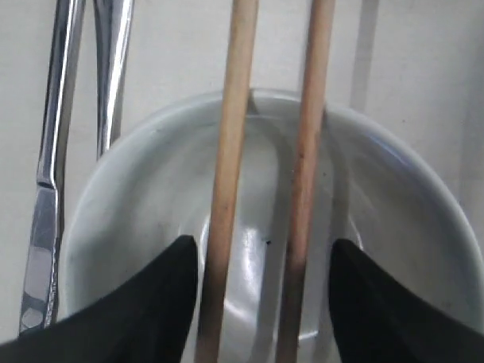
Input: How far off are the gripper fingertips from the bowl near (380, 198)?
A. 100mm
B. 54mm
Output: B
